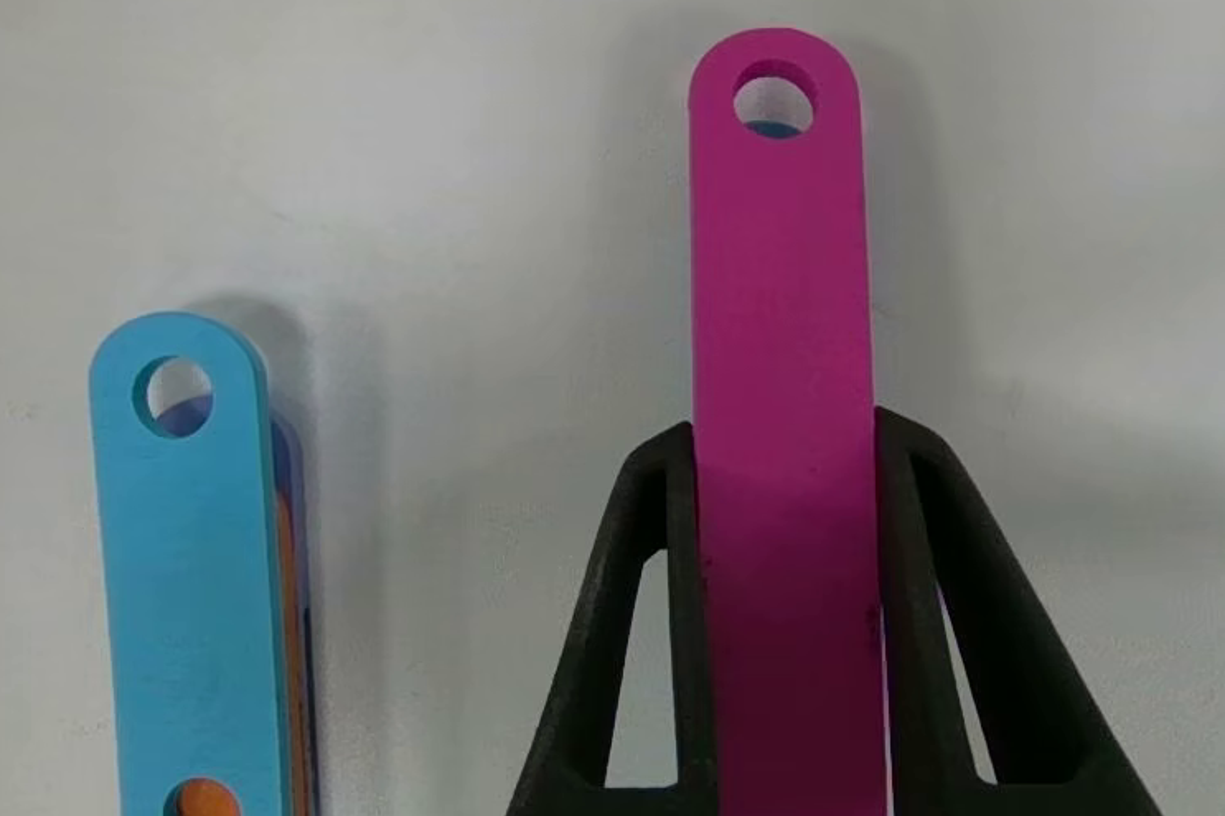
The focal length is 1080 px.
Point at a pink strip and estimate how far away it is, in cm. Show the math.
Position in the image: (779, 228)
Edge pixels: (700, 505), (876, 498)
Span in pixels = √((876 - 700)² + (505 - 498)²) = 176 px
Actual span ≈ 2.0 cm
Distance = focal length × actual span / span in pixels = 1080 × 2.0 / 176 = 12.3 cm
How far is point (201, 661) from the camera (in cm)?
12.5
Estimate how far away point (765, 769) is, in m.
0.118
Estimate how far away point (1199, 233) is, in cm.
13.2
